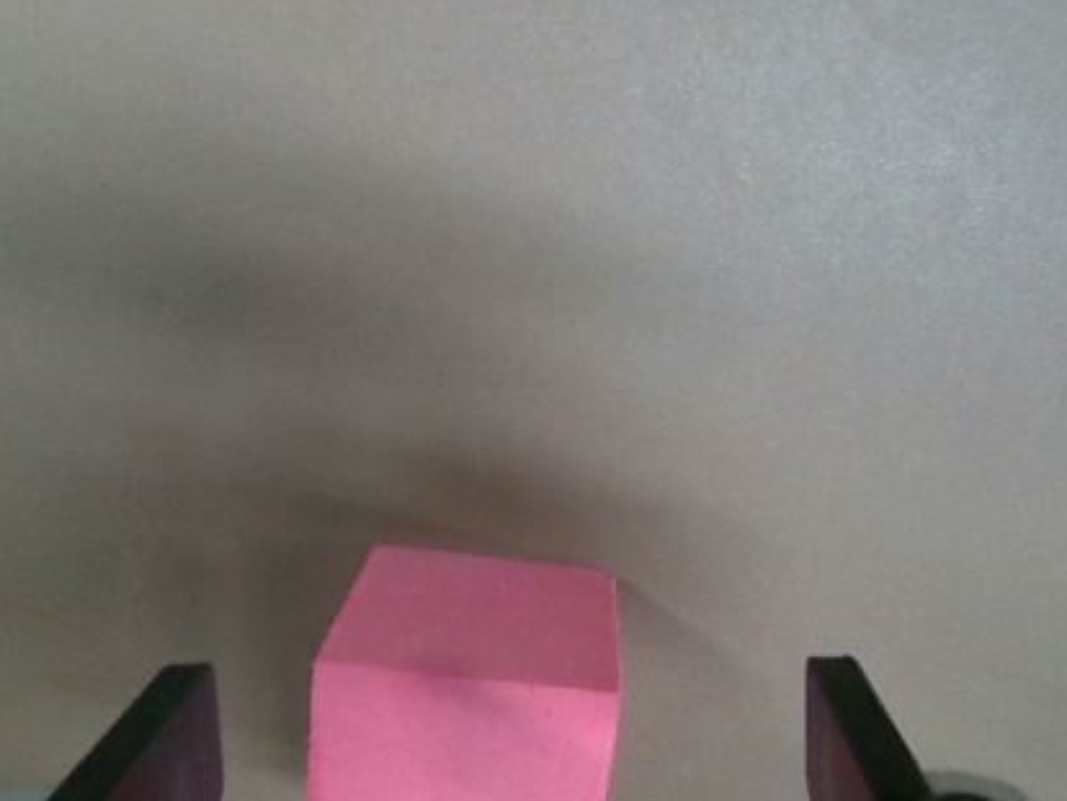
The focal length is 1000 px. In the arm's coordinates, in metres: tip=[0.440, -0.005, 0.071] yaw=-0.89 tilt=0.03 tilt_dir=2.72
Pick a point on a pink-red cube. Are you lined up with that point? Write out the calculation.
Pink-red cube: at (460, 732)
Where the gripper would land: (541, 518)
Gap right in the picture ≈ -0.011 m
Gap up in the picture ≈ -0.020 m
Picture right, in the arm's axes = (cos(yaw), sin(yaw)) = (cos(-0.89), sin(-0.89)) = (0.629, -0.777)
Picture up, in the arm's axes = (-sin(yaw), cos(yaw)) = (0.777, 0.629)
Move = gap right * picture right + gap up * picture up = -0.011 * (0.629, -0.777) + (-0.020) * (0.777, 0.629) = (-0.022, -0.004) m
Goal = tip + move = (0.440, -0.005) + (-0.022, -0.004) = (0.418, -0.009) m
Length of the move = sqrt((-0.022)^2 + (-0.004)^2) = 0.022 m
Lined up (within 0.02 m)? 0.022 >= 0.02, so no
